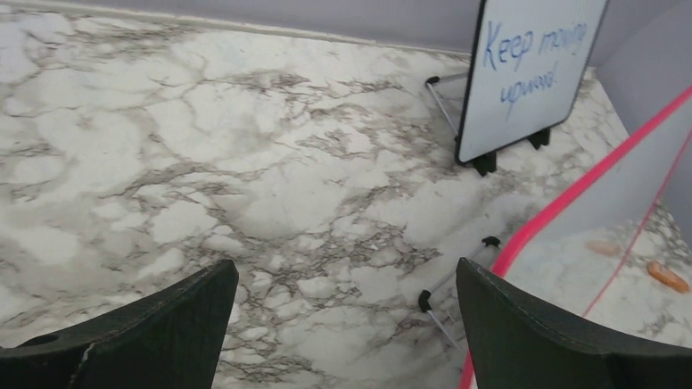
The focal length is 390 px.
| end effector tip to the pink strip at (524,235) distance | 8 cm. |
